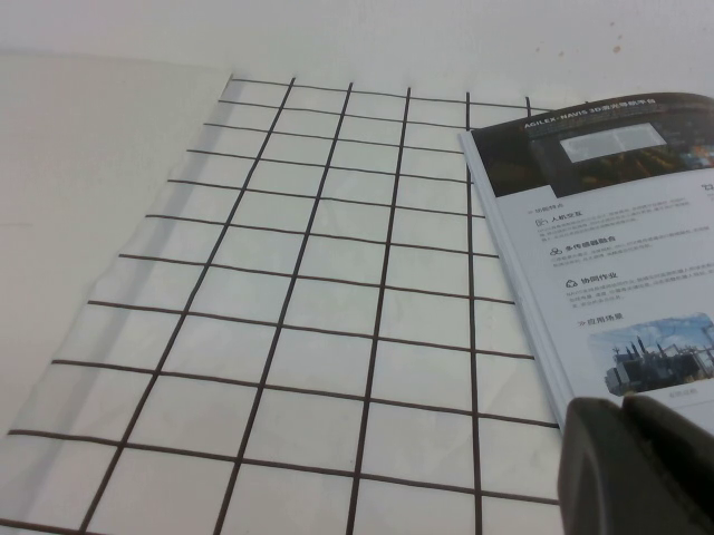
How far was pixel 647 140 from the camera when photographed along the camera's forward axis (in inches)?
19.61

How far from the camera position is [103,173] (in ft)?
1.584

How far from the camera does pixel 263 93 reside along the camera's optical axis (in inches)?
23.58

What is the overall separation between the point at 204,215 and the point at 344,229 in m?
0.093

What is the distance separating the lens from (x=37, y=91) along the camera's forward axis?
1.888 ft

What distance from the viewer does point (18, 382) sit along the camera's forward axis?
334 mm

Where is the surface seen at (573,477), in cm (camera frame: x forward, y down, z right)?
(10.6, 3.2, 3.4)

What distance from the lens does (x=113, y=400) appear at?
1.074 ft

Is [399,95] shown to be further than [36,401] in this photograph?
Yes

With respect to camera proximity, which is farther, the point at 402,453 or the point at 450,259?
the point at 450,259

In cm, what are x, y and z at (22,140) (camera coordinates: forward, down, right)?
(51.2, -10.2, -24.9)

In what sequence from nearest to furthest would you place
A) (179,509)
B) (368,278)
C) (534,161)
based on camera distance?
(179,509) → (368,278) → (534,161)

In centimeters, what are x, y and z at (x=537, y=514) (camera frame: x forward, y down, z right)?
(28.9, 10.2, 7.8)

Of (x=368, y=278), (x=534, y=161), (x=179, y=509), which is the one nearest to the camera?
(x=179, y=509)

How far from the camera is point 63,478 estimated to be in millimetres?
294

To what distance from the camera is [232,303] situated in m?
0.384

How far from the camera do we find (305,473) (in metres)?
0.300

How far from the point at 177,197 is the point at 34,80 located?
234mm

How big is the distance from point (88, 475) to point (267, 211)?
0.216 m

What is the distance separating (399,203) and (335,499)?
237 mm

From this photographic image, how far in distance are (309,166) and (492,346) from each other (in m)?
0.214

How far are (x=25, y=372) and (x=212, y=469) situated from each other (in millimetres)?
115

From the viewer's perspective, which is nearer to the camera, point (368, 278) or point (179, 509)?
point (179, 509)
